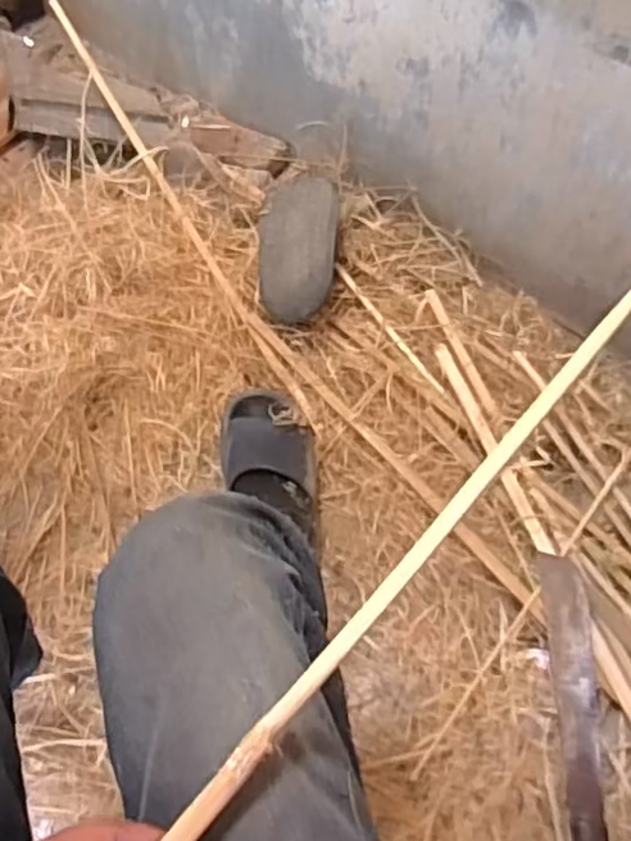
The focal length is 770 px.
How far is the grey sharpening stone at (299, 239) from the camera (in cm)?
112.0
